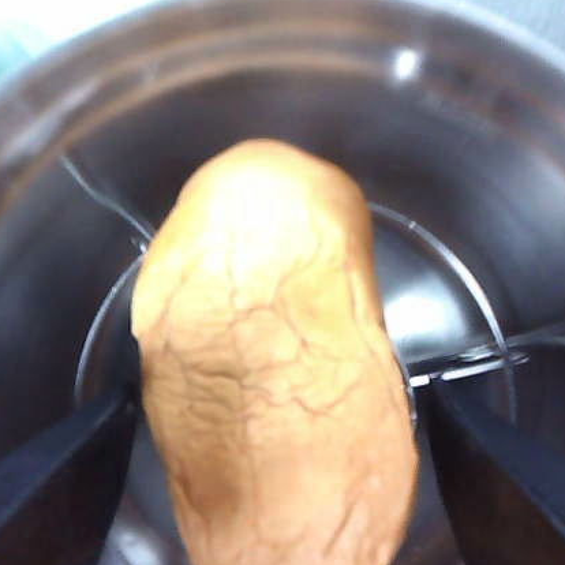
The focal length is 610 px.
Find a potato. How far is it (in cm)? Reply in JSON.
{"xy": [277, 362], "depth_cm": 10.3}
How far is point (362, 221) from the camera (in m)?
0.114
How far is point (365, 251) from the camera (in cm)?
11.0
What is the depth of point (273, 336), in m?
0.104
